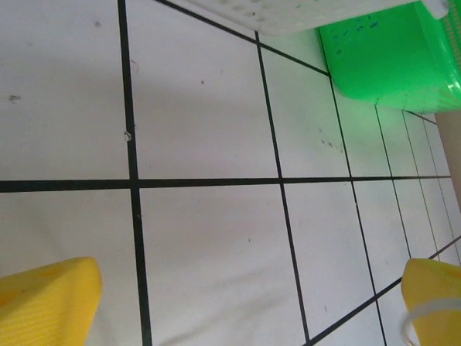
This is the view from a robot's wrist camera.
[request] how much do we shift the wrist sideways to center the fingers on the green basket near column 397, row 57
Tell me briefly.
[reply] Looks like 112 mm to the right.
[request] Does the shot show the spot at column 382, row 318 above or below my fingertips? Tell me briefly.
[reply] In the shot, the spot at column 382, row 318 is below the fingertips.
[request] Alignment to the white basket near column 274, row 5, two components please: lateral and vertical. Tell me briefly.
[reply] Roughly 14 mm to the right and 75 mm up.
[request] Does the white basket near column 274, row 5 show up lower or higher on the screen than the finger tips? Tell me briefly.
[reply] In the frame, the white basket near column 274, row 5 appears higher than the finger tips.
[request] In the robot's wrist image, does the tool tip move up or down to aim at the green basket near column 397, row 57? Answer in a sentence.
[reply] Shift up.
